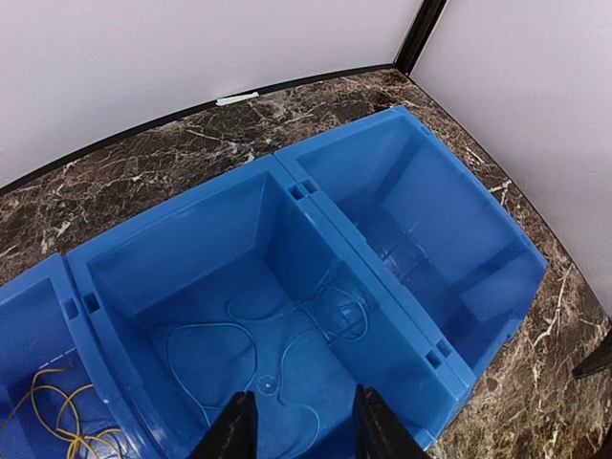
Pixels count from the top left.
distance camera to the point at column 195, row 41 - 13.3 in.
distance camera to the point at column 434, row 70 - 22.3 in.
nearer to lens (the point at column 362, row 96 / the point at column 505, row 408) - The point at column 505, row 408.
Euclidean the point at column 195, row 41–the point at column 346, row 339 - 14.3 in.
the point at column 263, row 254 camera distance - 11.6 in.
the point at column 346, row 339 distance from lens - 9.4 in.
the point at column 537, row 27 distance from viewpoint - 14.0 in.
